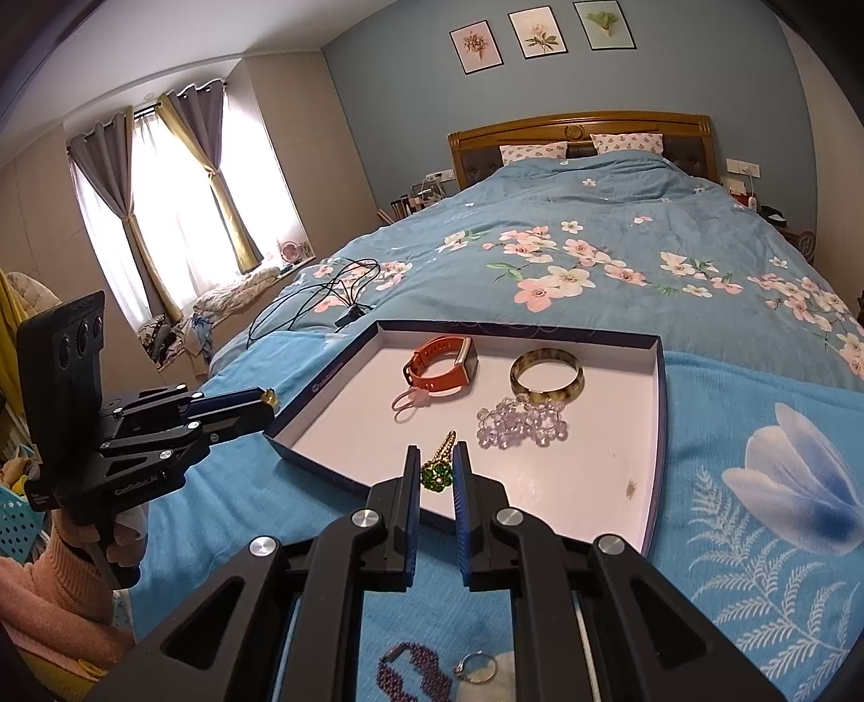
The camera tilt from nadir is 58 deg.
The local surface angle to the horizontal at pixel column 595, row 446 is 0 deg.
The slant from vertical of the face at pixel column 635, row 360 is 27 deg.
